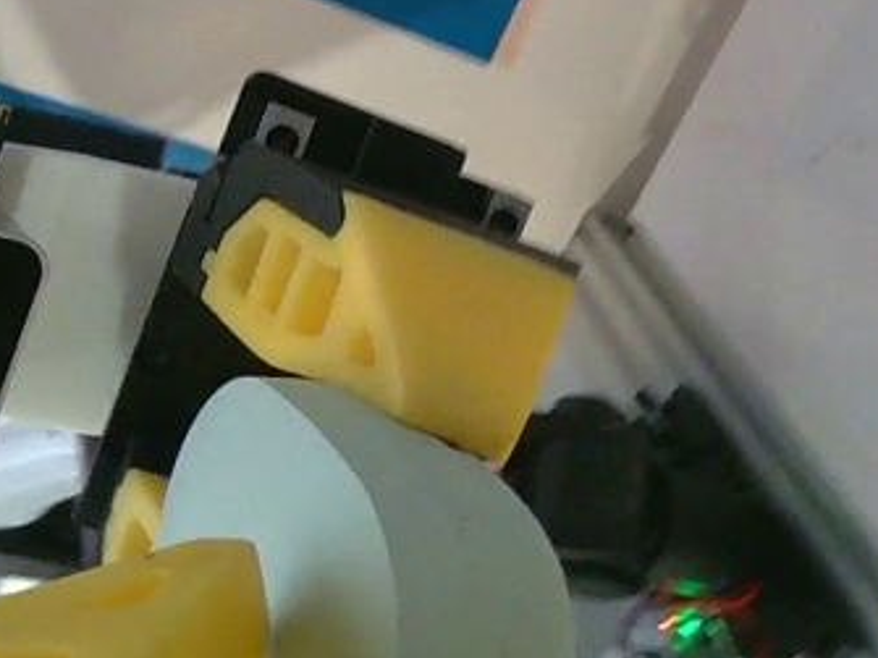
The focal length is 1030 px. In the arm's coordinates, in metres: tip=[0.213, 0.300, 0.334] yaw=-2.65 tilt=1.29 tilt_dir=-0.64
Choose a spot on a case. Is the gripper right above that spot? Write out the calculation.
Case: pixel (431, 627)
Going straight down, the gripper lands at: (583, 588)
Offset right in the image ~ -0.002 m
Offset up in the image ~ -0.004 m
Image right, in the arm's axes = (cos(yaw), sin(yaw)) = (cos(-2.65), sin(-2.65)) = (-0.882, -0.472)
Image up, in the arm's axes = (-sin(yaw), cos(yaw)) = (0.472, -0.882)
Move = offset right * image right + offset up * image up = -0.002 * (-0.882, -0.472) + (-0.004) * (0.472, -0.882) = (0.000, 0.004) m
New position = tip + move = (0.213, 0.300) + (0.000, 0.004) = (0.213, 0.304) m
Length of the move = sqrt(0.000**2 + 0.004**2) = 0.004 m
Lined up (within 0.02 m)? 0.004 < 0.02, so yes
